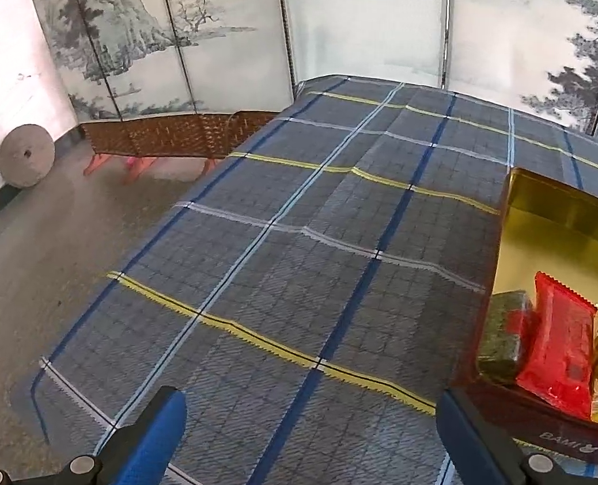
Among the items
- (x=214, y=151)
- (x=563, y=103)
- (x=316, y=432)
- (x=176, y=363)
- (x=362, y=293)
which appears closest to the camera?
(x=316, y=432)

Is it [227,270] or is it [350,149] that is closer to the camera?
[227,270]

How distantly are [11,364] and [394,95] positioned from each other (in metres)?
1.512

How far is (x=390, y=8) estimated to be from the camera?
864mm

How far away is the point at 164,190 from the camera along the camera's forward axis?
1.619 metres

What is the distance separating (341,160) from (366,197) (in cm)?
7.7

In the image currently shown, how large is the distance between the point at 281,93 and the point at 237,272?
1.081m

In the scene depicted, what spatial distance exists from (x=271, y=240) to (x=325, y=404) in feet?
0.519

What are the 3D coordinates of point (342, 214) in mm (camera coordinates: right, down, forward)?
(41, -27, 332)

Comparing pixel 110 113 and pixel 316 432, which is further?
pixel 110 113

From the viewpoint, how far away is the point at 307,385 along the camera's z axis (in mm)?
212

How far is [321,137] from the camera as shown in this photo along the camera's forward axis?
452mm

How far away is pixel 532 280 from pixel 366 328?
0.154m

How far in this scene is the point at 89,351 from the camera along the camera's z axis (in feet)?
0.805

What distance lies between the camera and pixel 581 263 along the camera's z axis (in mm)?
258

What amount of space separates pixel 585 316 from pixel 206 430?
27.4 cm

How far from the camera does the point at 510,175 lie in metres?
0.279

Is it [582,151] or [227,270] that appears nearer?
[227,270]

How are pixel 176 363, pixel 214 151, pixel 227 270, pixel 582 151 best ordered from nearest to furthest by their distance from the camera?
pixel 176 363
pixel 227 270
pixel 582 151
pixel 214 151

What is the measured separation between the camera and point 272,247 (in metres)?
0.308

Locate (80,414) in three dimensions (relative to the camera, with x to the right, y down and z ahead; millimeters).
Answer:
(-165, 120, 204)

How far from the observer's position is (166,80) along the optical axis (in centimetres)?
135.4

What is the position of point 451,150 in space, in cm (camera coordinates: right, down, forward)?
(18.9, -12.2, 41.0)
